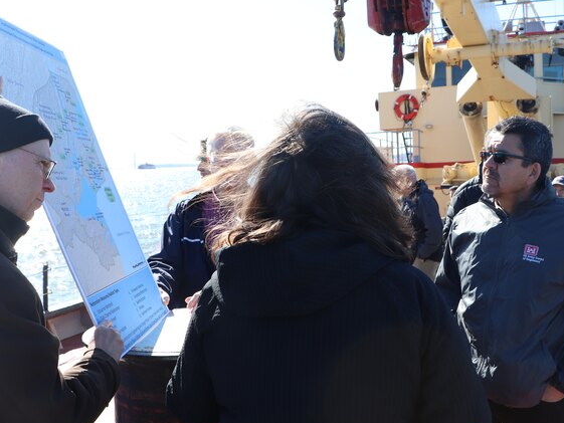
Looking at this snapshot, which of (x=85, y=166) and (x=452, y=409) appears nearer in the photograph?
(x=452, y=409)

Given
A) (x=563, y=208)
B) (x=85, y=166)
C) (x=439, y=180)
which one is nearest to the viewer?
(x=85, y=166)

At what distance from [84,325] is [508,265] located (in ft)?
20.7

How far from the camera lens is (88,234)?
2.14m

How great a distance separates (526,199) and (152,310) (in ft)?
5.68

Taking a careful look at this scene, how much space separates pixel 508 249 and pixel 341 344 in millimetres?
1604

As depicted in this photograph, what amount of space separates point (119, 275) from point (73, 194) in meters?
0.37

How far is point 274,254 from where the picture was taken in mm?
1401

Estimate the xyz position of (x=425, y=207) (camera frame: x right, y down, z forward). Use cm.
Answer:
(151, -4, 643)

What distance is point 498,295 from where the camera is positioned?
2.68m

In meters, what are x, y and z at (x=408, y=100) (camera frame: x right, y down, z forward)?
(2.64, -2.31, 12.73)

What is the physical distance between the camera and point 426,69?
679 cm

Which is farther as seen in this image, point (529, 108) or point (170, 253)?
point (529, 108)

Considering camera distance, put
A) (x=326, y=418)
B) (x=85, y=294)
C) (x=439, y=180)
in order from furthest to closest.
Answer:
(x=439, y=180) > (x=85, y=294) > (x=326, y=418)

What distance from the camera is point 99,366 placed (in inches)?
72.6

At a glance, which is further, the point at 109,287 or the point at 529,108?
the point at 529,108

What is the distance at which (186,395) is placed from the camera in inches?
63.9

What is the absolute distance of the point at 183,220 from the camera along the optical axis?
331 cm

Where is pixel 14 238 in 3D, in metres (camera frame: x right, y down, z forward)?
(-0.74, 0.07, 1.72)

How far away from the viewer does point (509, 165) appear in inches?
110

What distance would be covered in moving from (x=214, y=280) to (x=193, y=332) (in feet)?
0.49

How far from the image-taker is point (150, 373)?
7.58ft

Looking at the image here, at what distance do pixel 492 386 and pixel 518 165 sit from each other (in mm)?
985
